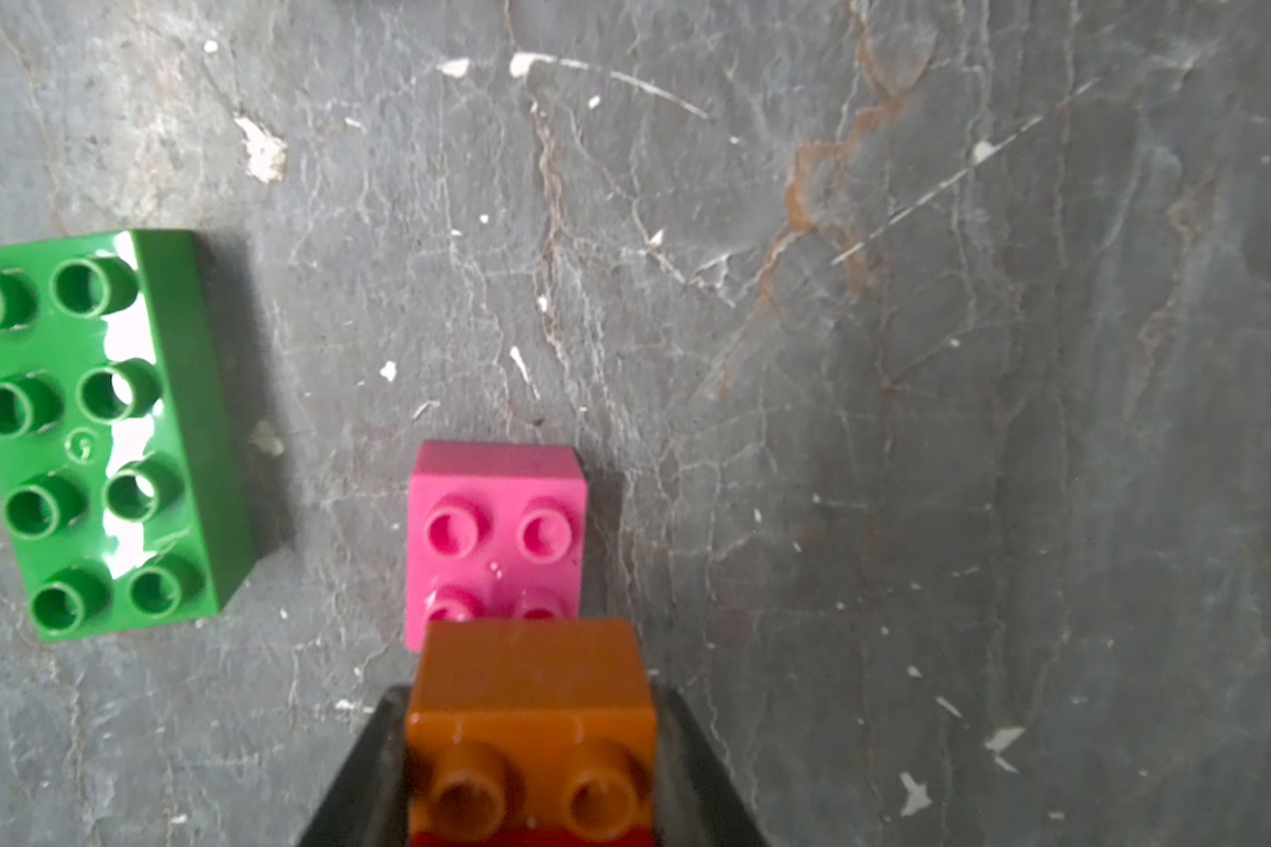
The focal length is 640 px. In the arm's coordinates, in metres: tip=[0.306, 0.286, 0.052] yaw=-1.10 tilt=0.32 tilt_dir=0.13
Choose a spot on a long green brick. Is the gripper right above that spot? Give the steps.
Long green brick: at (79, 321)
Spot straight below the gripper: (545, 717)
Error right in the image ≈ -0.074 m
Error up in the image ≈ 0.053 m
Image right, in the arm's axes = (cos(yaw), sin(yaw)) = (cos(-1.10), sin(-1.10)) = (0.454, -0.891)
Image up, in the arm's axes = (-sin(yaw), cos(yaw)) = (0.891, 0.454)
Move = error right * image right + error up * image up = -0.074 * (0.454, -0.891) + 0.053 * (0.891, 0.454) = (0.014, 0.090) m
New position = tip + move = (0.306, 0.286) + (0.014, 0.090) = (0.320, 0.376) m
Distance to move = sqrt(0.014^2 + 0.090^2) = 0.091 m
Lined up (within 0.02 m)? 0.091 >= 0.02, so no
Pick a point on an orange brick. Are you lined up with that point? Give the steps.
Orange brick: at (534, 720)
Spot straight below the gripper: (545, 717)
Error right in the image ≈ -0.003 m
Error up in the image ≈ 0.010 m
Image right, in the arm's axes = (cos(yaw), sin(yaw)) = (cos(-1.10), sin(-1.10)) = (0.454, -0.891)
Image up, in the arm's axes = (-sin(yaw), cos(yaw)) = (0.891, 0.454)
Move = error right * image right + error up * image up = -0.003 * (0.454, -0.891) + 0.010 * (0.891, 0.454) = (0.008, 0.007) m
New position = tip + move = (0.306, 0.286) + (0.008, 0.007) = (0.314, 0.293) m
Distance to move = sqrt(0.008^2 + 0.007^2) = 0.011 m
Lined up (within 0.02 m)? 0.011 < 0.02, so yes
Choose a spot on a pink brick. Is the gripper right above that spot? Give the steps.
Pink brick: at (496, 527)
Spot straight below the gripper: (545, 717)
Error right in the image ≈ -0.006 m
Error up in the image ≈ 0.019 m
Image right, in the arm's axes = (cos(yaw), sin(yaw)) = (cos(-1.10), sin(-1.10)) = (0.454, -0.891)
Image up, in the arm's axes = (-sin(yaw), cos(yaw)) = (0.891, 0.454)
Move = error right * image right + error up * image up = -0.006 * (0.454, -0.891) + 0.019 * (0.891, 0.454) = (0.014, 0.014) m
New position = tip + move = (0.306, 0.286) + (0.014, 0.014) = (0.320, 0.300) m
Distance to move = sqrt(0.014^2 + 0.014^2) = 0.01980 m
Lined up (within 0.02 m)? 0.01980 < 0.02, so yes
